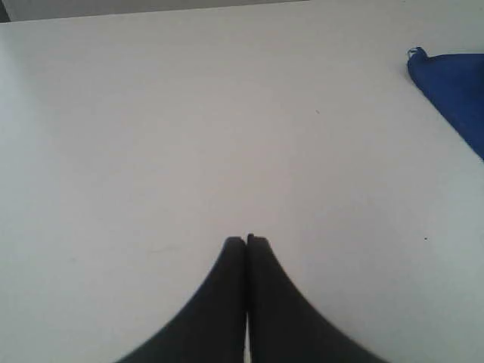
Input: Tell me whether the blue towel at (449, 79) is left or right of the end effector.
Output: right
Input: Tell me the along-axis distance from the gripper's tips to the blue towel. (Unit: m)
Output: 0.337 m
